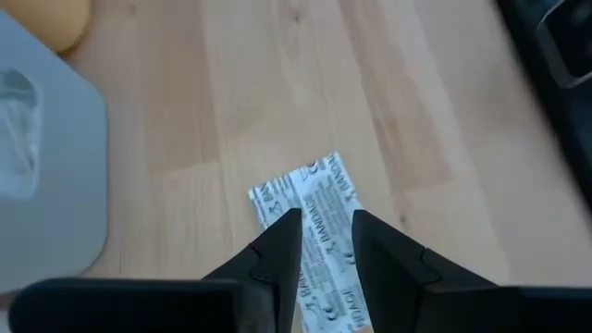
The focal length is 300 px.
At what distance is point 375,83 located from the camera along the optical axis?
181mm

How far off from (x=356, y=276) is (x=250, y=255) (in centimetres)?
10.3

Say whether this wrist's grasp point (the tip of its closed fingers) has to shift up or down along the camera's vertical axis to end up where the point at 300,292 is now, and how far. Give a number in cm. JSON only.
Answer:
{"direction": "down", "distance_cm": 4.5}

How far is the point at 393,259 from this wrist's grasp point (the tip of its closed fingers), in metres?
0.042

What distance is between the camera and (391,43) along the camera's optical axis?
0.187 metres

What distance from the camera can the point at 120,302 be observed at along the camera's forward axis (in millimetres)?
35

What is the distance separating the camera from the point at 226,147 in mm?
181

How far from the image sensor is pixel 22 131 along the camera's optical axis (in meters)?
0.157

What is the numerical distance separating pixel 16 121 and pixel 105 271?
0.093 metres

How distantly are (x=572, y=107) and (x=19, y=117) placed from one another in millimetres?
296

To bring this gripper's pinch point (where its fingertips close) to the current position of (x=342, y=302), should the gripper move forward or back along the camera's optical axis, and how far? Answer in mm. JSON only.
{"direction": "forward", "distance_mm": 44}

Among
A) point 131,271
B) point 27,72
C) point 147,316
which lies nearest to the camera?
point 147,316

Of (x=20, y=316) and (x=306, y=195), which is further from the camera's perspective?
(x=306, y=195)

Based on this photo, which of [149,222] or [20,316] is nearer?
[20,316]

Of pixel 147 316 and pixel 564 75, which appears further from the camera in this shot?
pixel 564 75

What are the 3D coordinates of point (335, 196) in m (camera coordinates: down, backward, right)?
(0.015, -0.167, 0.020)

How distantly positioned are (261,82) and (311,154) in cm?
5.7

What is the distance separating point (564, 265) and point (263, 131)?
173 mm

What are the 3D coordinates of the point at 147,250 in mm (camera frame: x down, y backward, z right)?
(46, -170, -87)

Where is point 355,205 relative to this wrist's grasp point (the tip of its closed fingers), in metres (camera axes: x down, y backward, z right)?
(0.001, -0.054, 0.021)

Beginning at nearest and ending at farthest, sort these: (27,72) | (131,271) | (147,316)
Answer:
(147,316) → (27,72) → (131,271)

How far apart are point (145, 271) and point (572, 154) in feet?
0.801

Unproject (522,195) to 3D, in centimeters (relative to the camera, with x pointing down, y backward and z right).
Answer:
(1.4, -15.8, 11.9)

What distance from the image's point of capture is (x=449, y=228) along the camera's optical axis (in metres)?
0.158

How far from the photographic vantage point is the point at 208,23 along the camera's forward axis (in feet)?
0.668

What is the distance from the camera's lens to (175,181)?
179 mm

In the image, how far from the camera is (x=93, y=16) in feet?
0.708
